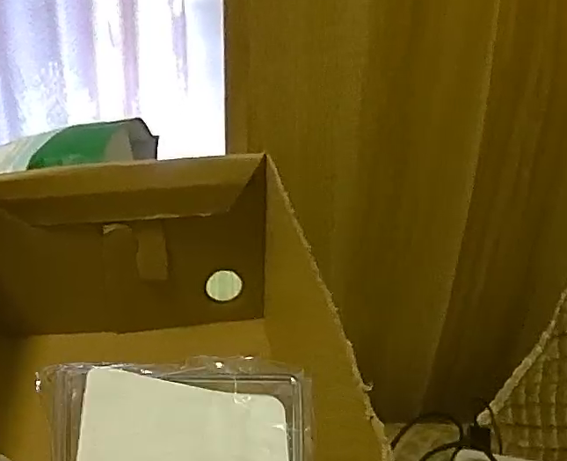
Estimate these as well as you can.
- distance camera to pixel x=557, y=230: 842 mm
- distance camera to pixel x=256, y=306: 466 mm
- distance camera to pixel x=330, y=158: 738 mm
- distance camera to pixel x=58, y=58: 1411 mm
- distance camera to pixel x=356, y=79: 698 mm
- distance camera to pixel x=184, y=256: 435 mm
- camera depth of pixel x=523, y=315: 907 mm
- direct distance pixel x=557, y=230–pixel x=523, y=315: 141 mm
